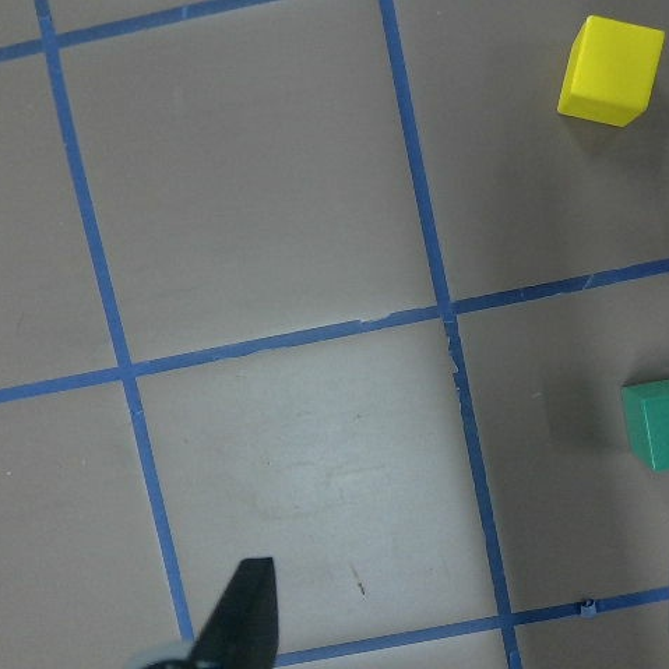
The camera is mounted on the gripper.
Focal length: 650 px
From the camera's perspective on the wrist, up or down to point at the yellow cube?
In the wrist camera image, pointing straight at the yellow cube requires the gripper to move up.
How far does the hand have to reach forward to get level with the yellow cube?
The remaining forward travel before the fingers are even with the yellow cube is 26.3cm.
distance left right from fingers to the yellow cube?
The off-center distance of the yellow cube from the gripper centerline is 10.6cm to the right.
